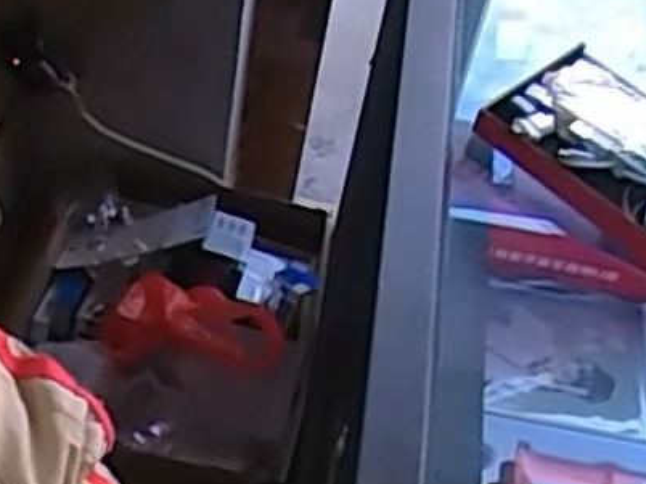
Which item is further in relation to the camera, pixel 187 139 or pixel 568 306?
pixel 187 139

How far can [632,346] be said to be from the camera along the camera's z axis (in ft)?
2.984

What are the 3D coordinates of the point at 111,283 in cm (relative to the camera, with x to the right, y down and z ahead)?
(-24.3, 4.8, 126.3)

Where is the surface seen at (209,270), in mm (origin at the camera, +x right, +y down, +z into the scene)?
(-131, 33, 1274)

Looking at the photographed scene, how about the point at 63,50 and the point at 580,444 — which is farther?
the point at 63,50

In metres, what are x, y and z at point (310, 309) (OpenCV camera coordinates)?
(-0.015, 0.075, 1.255)

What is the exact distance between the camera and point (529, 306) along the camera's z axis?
0.946 m

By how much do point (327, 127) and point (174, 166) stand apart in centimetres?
64.1

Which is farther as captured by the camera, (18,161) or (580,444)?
(18,161)

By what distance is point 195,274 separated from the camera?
127.3 cm

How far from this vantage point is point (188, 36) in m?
1.174

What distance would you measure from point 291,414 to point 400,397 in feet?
2.099

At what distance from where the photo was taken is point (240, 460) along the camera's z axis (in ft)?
3.941

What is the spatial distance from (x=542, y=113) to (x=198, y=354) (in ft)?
2.018

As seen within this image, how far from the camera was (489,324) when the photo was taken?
949 mm

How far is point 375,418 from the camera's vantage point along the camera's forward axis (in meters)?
0.580

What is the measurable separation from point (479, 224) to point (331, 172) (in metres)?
0.977

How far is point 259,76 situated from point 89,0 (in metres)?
0.415

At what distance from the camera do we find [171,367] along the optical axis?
48.50 inches

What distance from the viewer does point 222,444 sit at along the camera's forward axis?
122.9 centimetres

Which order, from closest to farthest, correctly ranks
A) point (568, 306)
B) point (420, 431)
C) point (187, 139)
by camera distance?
1. point (420, 431)
2. point (568, 306)
3. point (187, 139)

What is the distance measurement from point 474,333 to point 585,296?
101mm

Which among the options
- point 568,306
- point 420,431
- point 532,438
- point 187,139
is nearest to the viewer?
point 420,431
